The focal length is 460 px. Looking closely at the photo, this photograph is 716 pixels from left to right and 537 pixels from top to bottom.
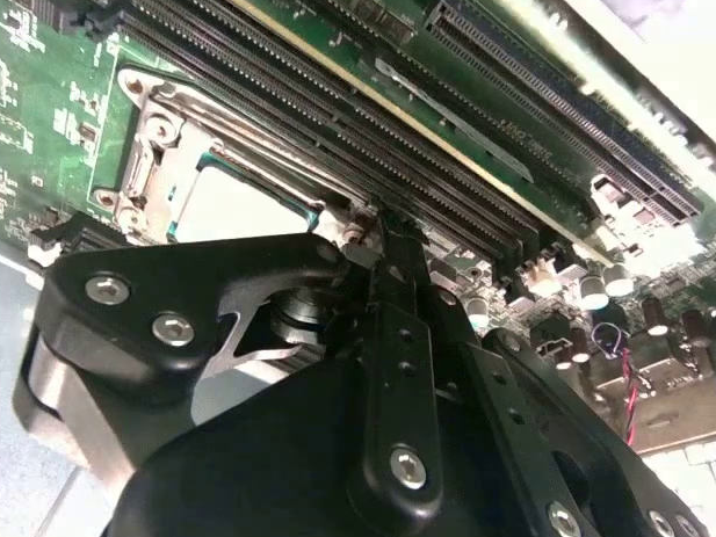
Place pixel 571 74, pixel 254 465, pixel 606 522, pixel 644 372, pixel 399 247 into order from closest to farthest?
pixel 254 465 < pixel 606 522 < pixel 571 74 < pixel 399 247 < pixel 644 372

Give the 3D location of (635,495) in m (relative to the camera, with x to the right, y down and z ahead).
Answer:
(0.048, 0.039, 0.079)

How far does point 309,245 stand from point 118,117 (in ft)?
0.279

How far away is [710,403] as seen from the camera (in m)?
0.155

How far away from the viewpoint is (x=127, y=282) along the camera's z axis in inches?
2.90

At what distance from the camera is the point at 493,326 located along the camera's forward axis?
18.6cm

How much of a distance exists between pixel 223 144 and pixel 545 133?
94 millimetres

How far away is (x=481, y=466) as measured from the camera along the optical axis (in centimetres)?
7.6

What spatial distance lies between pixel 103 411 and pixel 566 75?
11.9 centimetres

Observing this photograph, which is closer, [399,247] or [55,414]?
[55,414]

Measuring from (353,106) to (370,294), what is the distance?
5.3 centimetres

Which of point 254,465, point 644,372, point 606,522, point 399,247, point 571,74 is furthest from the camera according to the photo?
point 644,372

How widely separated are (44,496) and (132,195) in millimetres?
117

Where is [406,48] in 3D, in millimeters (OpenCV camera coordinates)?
(12, -55, 114)

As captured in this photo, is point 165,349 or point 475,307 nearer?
point 165,349

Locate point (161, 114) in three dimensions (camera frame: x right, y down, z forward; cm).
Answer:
(-5.7, -4.5, 13.4)

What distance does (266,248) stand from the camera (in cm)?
9.9

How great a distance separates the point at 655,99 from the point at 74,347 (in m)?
0.081

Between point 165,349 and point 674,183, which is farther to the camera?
point 674,183

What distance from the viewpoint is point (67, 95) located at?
14.3 centimetres

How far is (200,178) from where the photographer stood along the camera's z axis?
147 mm

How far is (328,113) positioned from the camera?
12.8cm

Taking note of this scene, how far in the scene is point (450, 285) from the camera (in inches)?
6.67
